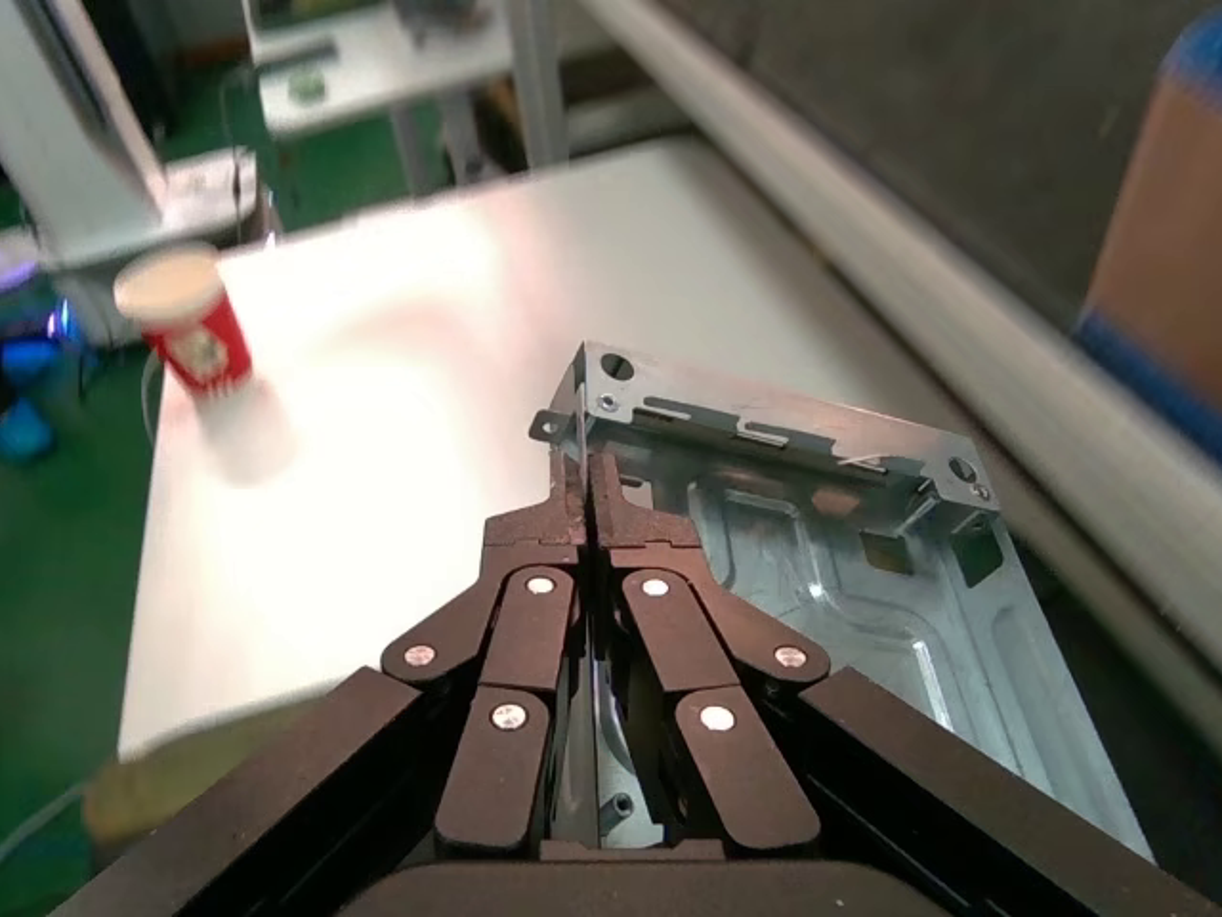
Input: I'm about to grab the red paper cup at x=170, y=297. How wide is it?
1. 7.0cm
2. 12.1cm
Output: 1.
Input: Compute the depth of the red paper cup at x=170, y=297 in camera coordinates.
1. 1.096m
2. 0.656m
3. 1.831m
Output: 2.
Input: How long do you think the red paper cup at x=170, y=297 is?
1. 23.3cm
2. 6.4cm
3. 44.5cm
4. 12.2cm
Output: 4.
